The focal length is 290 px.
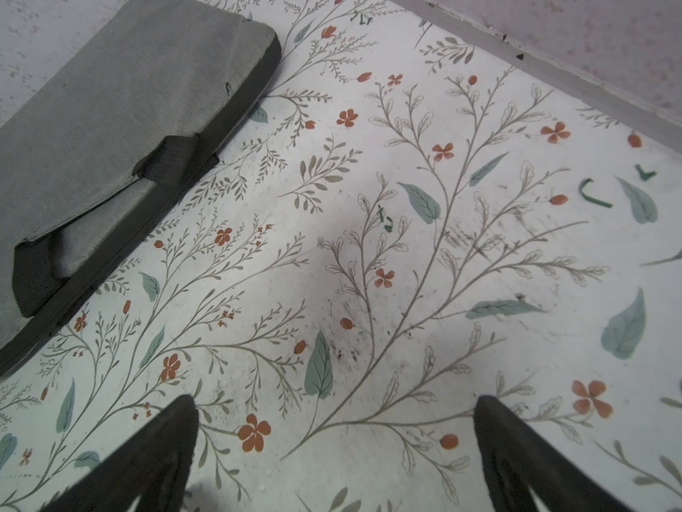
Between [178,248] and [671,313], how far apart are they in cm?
29.3

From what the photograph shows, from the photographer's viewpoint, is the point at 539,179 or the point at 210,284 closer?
the point at 539,179

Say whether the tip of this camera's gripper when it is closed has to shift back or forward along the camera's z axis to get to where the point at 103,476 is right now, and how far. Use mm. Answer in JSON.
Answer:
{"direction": "back", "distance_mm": 33}

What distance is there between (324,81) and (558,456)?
26.3 centimetres

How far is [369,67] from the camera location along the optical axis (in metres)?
0.234

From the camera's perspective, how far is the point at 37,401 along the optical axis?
0.216 metres

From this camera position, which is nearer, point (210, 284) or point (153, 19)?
point (210, 284)

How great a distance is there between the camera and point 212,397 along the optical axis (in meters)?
0.176

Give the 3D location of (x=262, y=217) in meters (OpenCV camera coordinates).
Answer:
(-0.059, -0.027, 0.214)

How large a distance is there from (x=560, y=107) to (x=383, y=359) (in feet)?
0.575

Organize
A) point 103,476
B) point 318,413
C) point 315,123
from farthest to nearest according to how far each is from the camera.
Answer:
point 315,123 > point 318,413 > point 103,476

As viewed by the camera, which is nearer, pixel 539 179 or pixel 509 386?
pixel 509 386

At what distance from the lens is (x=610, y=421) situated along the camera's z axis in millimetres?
120

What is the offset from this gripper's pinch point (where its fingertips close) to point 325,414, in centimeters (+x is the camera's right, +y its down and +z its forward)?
(-0.8, 2.9, 5.8)

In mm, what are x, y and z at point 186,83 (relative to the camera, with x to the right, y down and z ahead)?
(-137, -143, 250)

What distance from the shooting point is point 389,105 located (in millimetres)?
214

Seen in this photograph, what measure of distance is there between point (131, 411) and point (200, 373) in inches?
2.20

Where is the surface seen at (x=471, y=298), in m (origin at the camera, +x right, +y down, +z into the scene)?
(0.068, 0.021, 0.152)

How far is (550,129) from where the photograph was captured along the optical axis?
171mm

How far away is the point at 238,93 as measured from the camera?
0.232 metres

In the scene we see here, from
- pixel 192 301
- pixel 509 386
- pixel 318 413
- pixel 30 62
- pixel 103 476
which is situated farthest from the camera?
pixel 30 62

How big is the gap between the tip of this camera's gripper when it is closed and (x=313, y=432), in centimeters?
6.9

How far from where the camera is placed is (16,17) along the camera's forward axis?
329 millimetres

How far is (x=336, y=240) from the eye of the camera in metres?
0.188

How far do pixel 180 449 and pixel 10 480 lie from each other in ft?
0.766

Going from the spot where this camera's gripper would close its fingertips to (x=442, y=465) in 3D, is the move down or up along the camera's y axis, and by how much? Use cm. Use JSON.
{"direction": "down", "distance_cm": 3.9}

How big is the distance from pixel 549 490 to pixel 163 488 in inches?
3.91
